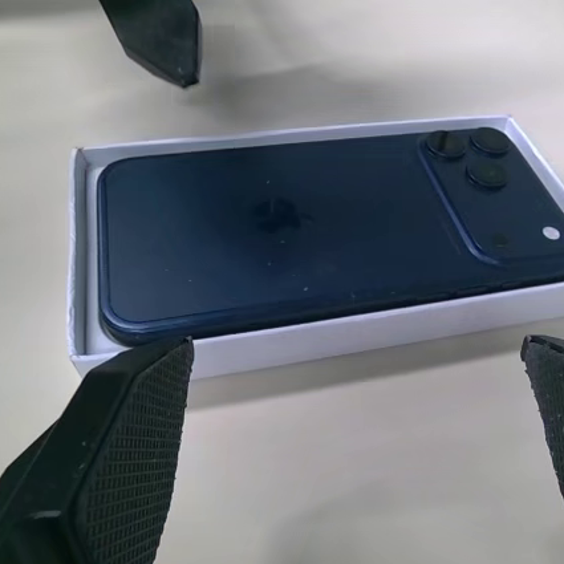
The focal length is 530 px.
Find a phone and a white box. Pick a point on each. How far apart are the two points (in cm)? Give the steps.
Phone: pixel (259, 238), depth ≈ 17.3 cm
White box: pixel (268, 348), depth ≈ 16.0 cm
Difference across the image ≈ 3.6 cm
Depth difference = 17.3 - 16.0 = 1.3 cm
Total distance = √(difference across the image² + depth difference²) = √(3.6² + 1.3²) = 3.8 cm
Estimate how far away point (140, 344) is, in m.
0.154
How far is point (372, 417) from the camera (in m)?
0.161
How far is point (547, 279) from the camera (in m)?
0.182
